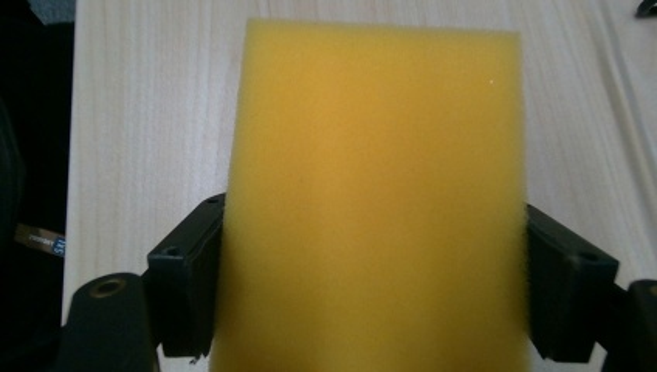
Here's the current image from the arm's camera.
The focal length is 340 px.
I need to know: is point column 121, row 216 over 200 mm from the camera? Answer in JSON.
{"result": false}
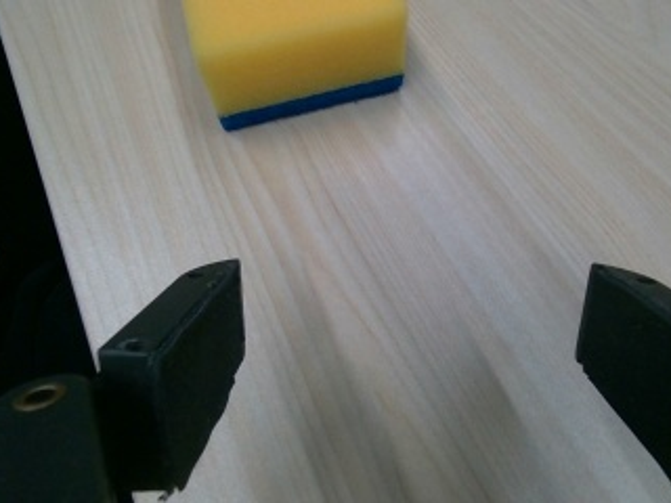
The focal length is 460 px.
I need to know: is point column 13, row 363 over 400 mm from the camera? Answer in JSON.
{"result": false}
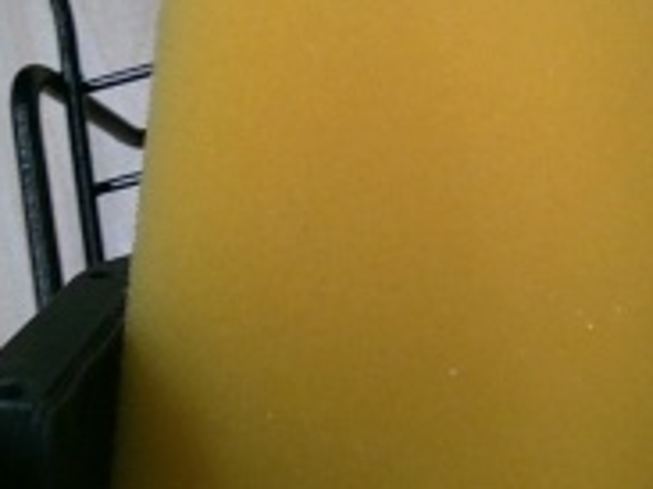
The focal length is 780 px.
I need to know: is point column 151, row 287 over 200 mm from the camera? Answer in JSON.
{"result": false}
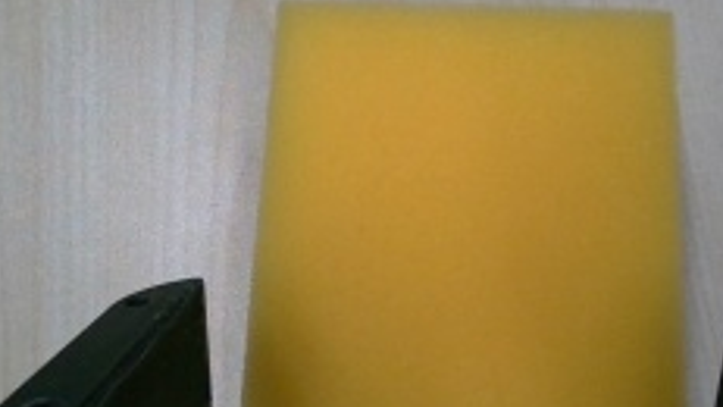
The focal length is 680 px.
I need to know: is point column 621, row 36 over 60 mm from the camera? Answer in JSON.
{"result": true}
